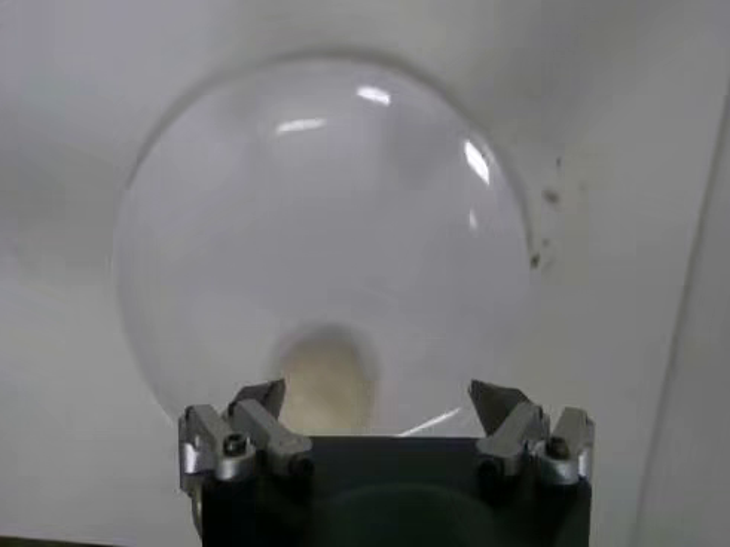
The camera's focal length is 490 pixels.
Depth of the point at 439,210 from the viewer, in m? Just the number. 0.397
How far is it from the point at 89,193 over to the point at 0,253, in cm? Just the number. 7.6
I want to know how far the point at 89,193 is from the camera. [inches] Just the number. 13.9
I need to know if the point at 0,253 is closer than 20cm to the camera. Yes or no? no
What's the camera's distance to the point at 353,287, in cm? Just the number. 39.2
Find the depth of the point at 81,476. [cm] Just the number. 36.4
